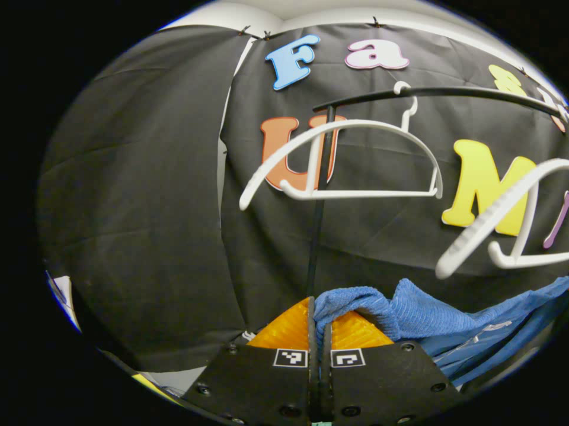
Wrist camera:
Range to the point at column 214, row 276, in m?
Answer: around 0.706 m
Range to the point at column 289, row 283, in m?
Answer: around 0.709 m
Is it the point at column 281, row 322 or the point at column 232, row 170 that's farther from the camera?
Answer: the point at column 232, row 170
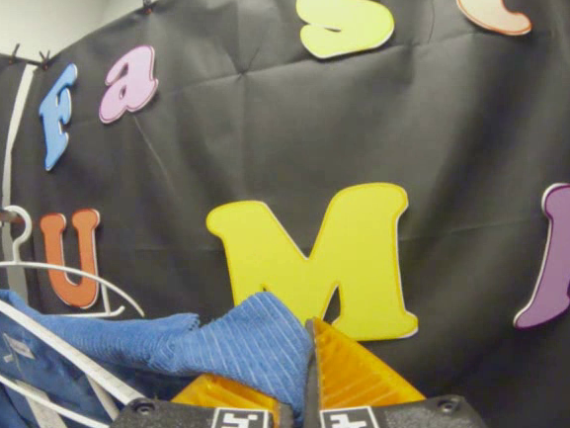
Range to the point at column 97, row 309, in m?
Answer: around 0.683 m
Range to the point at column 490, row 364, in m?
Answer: around 0.408 m
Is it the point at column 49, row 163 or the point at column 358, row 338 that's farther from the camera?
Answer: the point at column 49, row 163
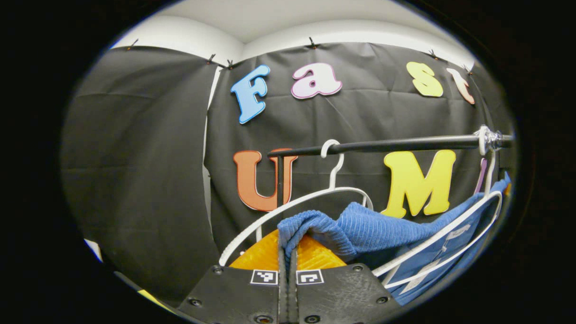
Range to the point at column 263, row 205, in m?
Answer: around 0.594 m
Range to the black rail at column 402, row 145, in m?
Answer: around 0.136 m
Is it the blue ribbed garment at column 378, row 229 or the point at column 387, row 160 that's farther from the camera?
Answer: the point at column 387, row 160
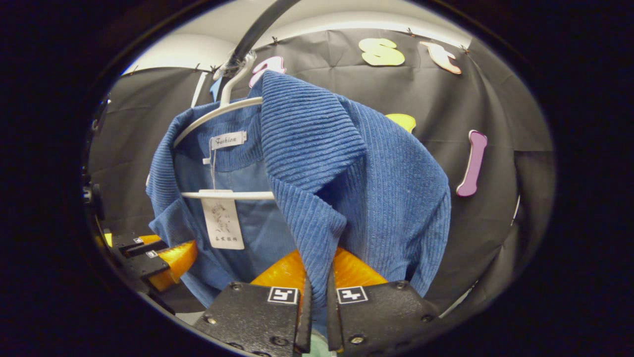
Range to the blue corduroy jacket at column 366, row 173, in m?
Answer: around 0.099 m
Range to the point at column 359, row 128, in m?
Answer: around 0.098 m
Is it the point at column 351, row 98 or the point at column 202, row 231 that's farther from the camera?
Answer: the point at column 351, row 98
